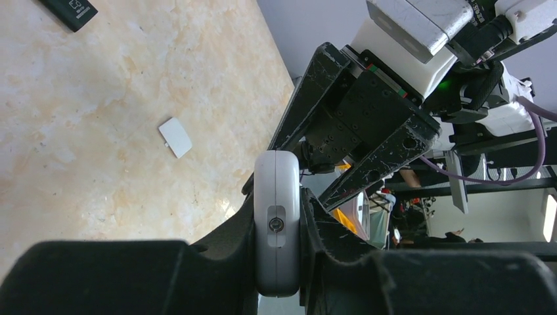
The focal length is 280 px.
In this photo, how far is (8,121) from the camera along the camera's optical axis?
0.230 meters

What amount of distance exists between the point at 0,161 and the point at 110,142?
0.091m

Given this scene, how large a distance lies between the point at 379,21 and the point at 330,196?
11.4cm

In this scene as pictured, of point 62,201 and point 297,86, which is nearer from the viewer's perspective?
point 297,86

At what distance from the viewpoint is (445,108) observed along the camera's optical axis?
0.869 feet

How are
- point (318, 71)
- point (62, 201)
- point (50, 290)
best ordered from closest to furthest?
point (50, 290), point (318, 71), point (62, 201)

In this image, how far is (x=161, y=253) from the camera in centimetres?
3.4

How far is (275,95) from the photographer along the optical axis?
677mm

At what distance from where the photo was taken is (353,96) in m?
0.192

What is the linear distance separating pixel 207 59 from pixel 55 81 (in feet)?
0.799

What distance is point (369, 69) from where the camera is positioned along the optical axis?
0.595 feet

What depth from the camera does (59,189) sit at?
0.255 meters

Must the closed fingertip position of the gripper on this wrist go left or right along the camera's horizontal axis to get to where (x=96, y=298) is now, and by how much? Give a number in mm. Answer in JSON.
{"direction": "left", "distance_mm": 20}

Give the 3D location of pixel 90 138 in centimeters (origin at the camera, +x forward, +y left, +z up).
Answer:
(28.6, 19.6, 1.9)

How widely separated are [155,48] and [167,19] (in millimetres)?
60

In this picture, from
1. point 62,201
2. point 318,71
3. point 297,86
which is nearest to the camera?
point 318,71

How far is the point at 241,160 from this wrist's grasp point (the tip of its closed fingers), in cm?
37.4

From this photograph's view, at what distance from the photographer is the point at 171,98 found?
0.388 m

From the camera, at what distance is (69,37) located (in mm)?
281

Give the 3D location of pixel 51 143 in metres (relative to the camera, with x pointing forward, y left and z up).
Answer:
(0.255, 0.210, 0.013)

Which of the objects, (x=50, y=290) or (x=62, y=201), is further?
(x=62, y=201)

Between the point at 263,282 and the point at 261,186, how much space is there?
3.3 centimetres

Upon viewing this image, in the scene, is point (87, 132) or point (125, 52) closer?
point (87, 132)

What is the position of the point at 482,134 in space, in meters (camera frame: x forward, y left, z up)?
(0.448, -0.318, 0.037)

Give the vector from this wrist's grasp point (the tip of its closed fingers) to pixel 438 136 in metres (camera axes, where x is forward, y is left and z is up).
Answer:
(0.022, -0.094, 0.032)

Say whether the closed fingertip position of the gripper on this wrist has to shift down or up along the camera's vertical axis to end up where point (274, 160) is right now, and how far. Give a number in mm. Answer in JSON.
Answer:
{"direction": "up", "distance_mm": 18}

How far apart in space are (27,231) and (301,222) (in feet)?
0.828
